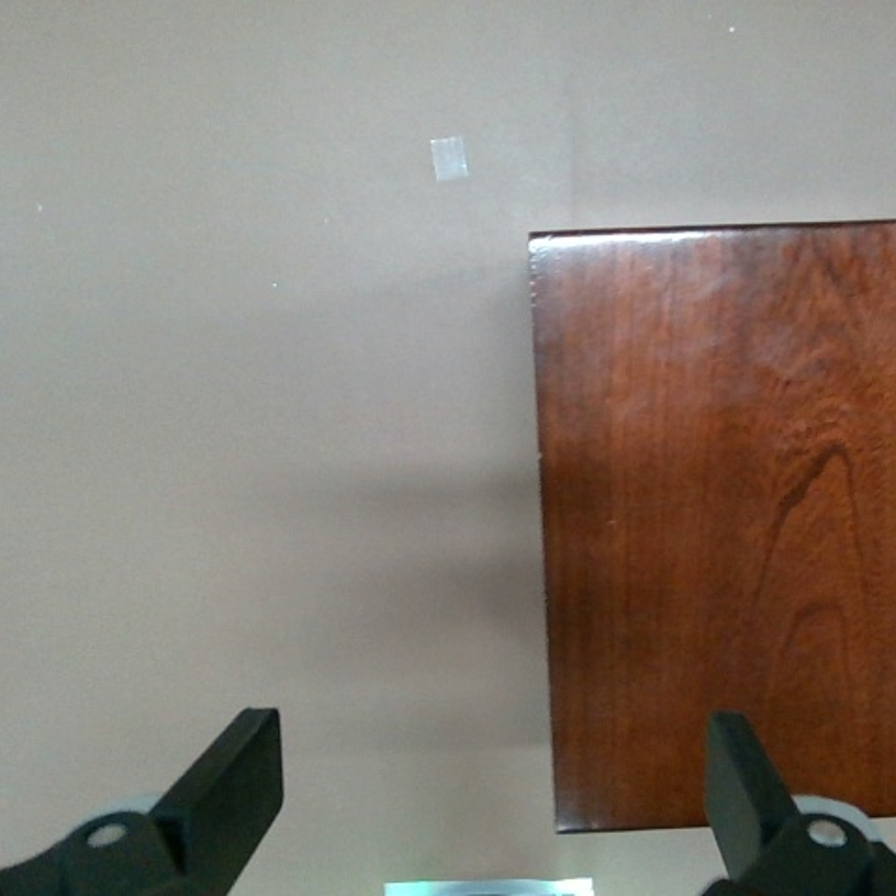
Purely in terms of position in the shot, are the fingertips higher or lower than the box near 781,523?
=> lower
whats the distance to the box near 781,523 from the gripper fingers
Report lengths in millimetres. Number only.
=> 265
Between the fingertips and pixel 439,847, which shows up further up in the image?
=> the fingertips
